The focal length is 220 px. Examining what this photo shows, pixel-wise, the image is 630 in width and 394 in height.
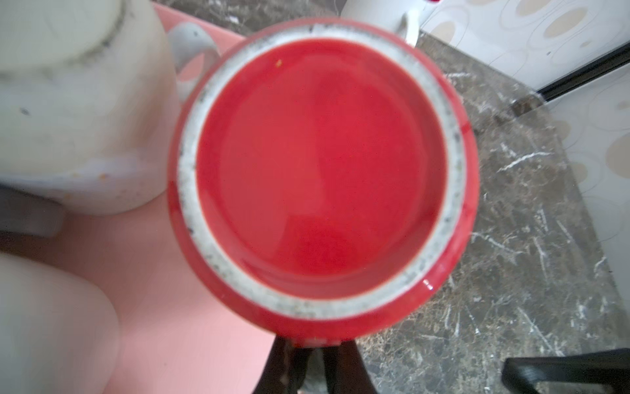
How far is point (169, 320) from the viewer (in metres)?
0.13

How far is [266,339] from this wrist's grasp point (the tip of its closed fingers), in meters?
0.08

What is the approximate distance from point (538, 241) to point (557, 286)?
69mm

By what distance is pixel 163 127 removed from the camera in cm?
9.6

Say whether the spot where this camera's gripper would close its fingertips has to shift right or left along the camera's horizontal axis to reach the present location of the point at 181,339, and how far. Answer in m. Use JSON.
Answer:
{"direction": "left", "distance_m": 0.078}

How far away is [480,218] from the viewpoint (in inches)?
11.99

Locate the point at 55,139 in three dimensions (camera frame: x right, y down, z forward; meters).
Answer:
(-0.080, -0.017, 0.068)

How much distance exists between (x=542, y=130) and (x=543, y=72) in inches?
6.13

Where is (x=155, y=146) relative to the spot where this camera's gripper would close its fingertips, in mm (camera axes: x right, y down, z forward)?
(-70, -72, 4)

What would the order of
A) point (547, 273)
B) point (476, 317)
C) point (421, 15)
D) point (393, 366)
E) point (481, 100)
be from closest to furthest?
point (393, 366), point (421, 15), point (476, 317), point (547, 273), point (481, 100)

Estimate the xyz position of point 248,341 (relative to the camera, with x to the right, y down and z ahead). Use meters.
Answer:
(-0.043, 0.089, 0.146)

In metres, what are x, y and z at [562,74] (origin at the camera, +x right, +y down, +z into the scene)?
(0.629, -0.289, 0.553)

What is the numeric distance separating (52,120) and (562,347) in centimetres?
54.7

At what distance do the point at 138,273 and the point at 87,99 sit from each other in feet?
0.33

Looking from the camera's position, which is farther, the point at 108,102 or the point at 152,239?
the point at 152,239

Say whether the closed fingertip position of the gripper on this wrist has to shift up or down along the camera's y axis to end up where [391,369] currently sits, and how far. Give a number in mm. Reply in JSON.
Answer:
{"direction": "down", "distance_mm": 88}

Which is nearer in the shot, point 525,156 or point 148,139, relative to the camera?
point 148,139

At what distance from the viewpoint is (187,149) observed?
0.207 feet

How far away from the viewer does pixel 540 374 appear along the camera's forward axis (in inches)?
4.90

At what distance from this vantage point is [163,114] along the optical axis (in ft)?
0.30

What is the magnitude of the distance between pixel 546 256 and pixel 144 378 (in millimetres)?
534

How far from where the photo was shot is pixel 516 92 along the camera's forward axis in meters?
0.48

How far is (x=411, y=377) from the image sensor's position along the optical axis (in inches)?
7.72

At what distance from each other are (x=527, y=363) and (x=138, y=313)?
226mm

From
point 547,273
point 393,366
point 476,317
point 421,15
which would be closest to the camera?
point 393,366

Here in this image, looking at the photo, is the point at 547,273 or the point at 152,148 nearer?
the point at 152,148

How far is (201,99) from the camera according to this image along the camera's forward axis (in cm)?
6.5
